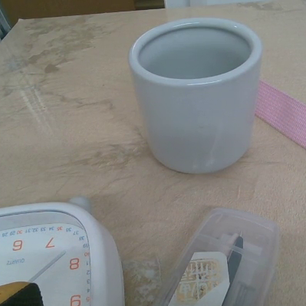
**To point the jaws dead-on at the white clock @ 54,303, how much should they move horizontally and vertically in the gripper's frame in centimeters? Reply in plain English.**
5.5 centimetres to the left and 3.0 centimetres down, then it's aligned.

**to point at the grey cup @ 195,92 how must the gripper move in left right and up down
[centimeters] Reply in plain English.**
Slide 0.5 centimetres to the right and 4.6 centimetres up.

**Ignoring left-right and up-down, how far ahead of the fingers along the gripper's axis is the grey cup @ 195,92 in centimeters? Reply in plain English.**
About 8.7 centimetres along the axis.

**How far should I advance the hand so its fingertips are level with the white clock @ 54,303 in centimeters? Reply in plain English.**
2.2 centimetres or so.

